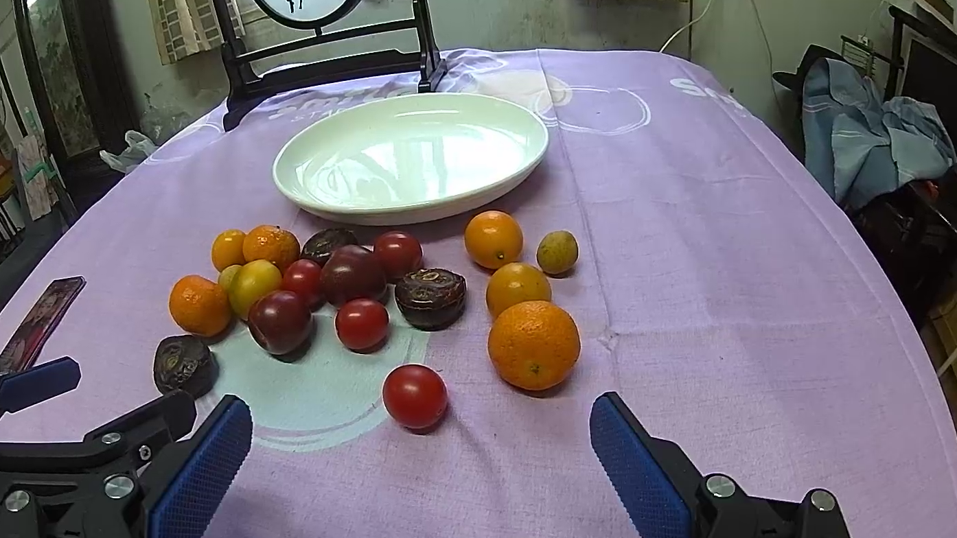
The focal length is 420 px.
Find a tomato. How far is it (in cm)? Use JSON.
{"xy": [414, 392], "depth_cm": 18.8}
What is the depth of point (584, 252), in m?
0.27
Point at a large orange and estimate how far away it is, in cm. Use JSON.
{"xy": [532, 339], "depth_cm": 18.5}
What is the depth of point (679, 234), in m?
0.27
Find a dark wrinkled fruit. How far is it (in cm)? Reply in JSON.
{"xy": [429, 298], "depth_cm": 23.6}
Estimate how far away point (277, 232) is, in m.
0.29
